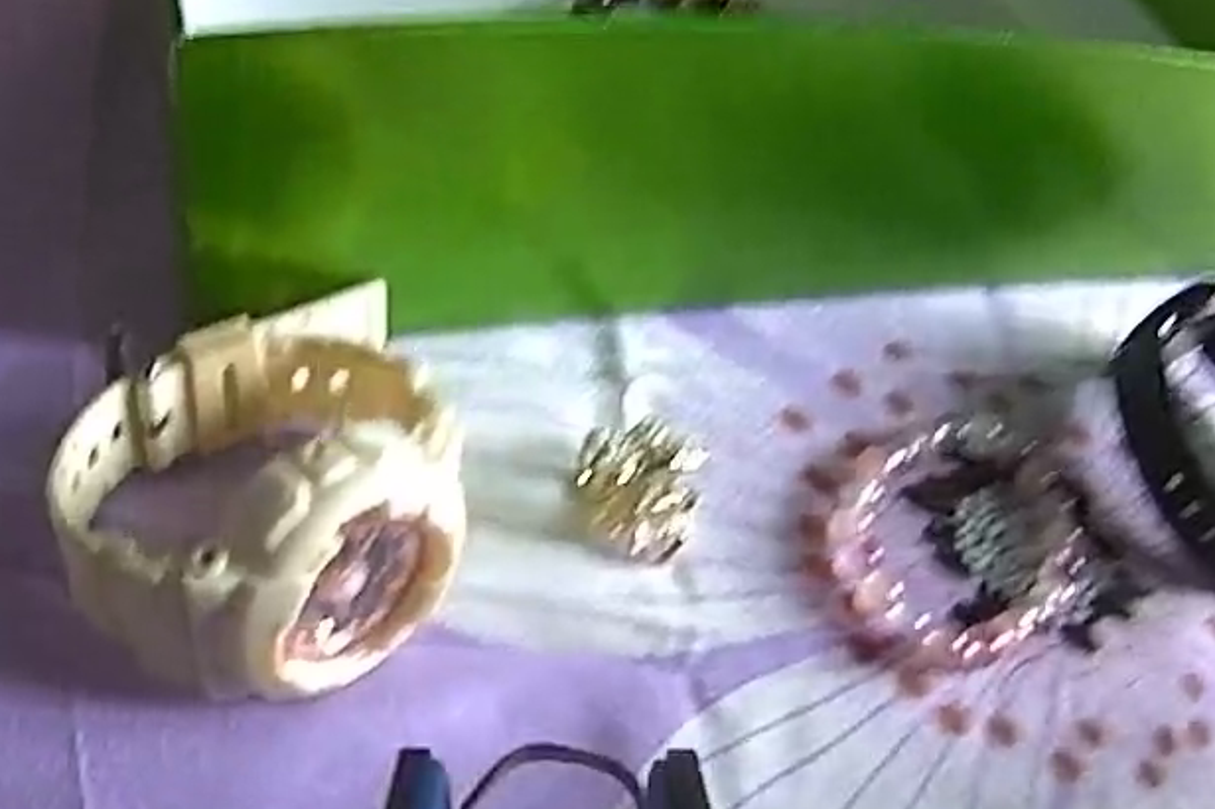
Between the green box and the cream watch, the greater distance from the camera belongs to the green box.
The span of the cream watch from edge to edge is 6.0 centimetres.
